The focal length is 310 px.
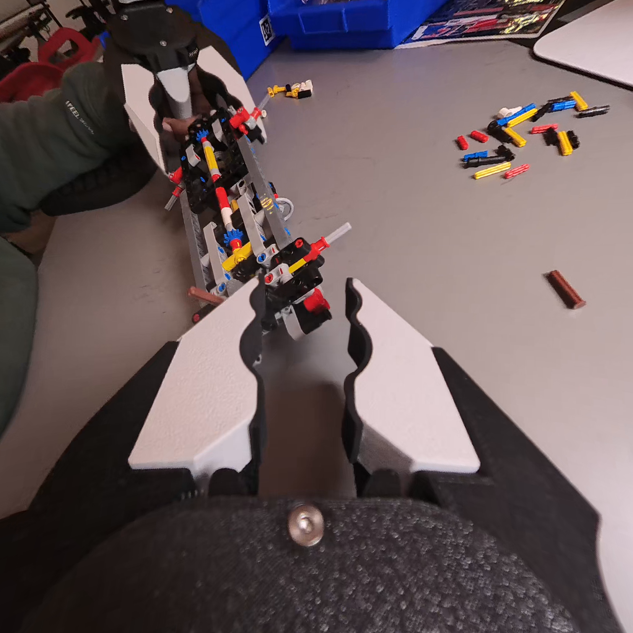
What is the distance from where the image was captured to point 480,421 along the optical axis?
7.2 cm

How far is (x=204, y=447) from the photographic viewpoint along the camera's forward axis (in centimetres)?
6.5

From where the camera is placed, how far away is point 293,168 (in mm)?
300

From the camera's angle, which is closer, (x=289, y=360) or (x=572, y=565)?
(x=572, y=565)

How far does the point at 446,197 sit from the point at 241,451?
22.6 centimetres

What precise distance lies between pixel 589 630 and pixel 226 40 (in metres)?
0.570

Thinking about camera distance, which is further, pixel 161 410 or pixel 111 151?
pixel 111 151

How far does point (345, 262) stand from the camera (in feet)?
0.720

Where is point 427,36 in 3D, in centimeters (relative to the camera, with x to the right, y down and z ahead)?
(13.3, -33.7, 36.5)

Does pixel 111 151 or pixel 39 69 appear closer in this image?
pixel 111 151

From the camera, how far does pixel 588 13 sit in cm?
29.8

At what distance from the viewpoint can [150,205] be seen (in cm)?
34.0

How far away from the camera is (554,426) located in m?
0.139

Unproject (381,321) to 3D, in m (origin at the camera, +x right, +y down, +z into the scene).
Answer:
(0.021, 0.002, 0.104)

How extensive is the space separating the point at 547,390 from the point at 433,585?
13.7 cm

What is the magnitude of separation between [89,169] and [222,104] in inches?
8.76

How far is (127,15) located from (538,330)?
40.6cm

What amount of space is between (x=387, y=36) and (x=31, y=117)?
429 mm

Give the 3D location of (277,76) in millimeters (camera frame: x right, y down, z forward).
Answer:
(-57, -346, 433)

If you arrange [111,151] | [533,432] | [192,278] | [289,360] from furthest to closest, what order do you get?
1. [111,151]
2. [192,278]
3. [289,360]
4. [533,432]

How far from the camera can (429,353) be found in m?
0.091

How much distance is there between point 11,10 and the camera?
4085 mm

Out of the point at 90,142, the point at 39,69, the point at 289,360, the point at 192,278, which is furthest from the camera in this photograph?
the point at 39,69
